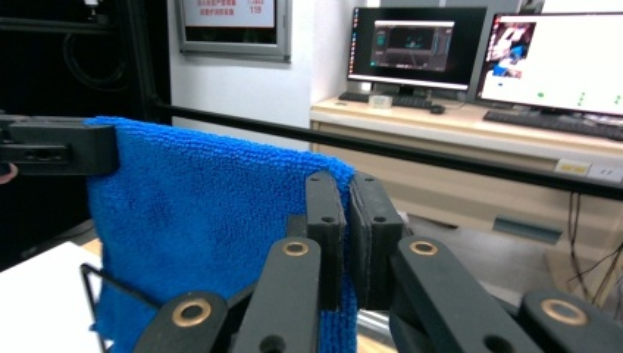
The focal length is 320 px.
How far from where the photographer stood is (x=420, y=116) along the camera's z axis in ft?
4.331

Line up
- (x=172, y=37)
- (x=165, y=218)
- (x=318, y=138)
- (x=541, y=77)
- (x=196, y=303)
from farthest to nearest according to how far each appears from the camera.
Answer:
(x=172, y=37)
(x=541, y=77)
(x=318, y=138)
(x=165, y=218)
(x=196, y=303)

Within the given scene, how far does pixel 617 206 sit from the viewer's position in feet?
3.452

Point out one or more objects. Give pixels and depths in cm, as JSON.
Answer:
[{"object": "blue towel", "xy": [204, 221], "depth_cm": 15.2}]

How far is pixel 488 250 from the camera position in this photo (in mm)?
1723

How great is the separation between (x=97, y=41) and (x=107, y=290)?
1.533 m

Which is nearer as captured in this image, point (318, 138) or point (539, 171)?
point (539, 171)

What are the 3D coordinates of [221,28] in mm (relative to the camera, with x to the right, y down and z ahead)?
(-416, -684, 1475)

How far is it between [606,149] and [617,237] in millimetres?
313

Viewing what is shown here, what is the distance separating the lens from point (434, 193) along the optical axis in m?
1.338

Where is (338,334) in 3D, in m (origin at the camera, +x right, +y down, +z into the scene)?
(0.008, 0.047, 0.094)

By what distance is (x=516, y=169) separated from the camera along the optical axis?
2.810ft

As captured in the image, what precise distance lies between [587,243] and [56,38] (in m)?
2.104

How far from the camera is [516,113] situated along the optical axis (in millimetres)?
1318

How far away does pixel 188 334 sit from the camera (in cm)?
4.8

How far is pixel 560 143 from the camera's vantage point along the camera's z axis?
3.508 ft

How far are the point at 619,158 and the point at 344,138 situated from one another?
0.859 metres
